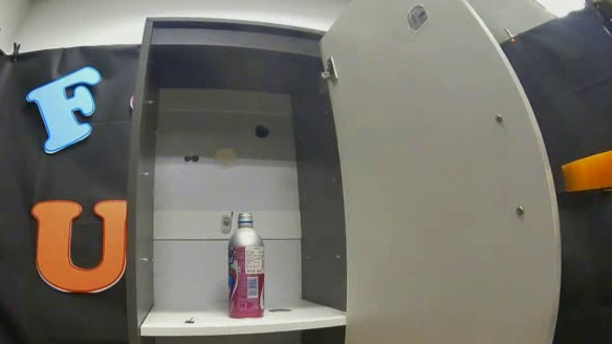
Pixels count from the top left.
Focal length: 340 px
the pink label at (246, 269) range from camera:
20 inches
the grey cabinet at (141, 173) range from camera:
18 inches
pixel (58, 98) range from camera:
34 inches
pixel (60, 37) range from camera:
40 inches
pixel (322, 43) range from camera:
26 inches
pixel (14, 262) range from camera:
24 inches
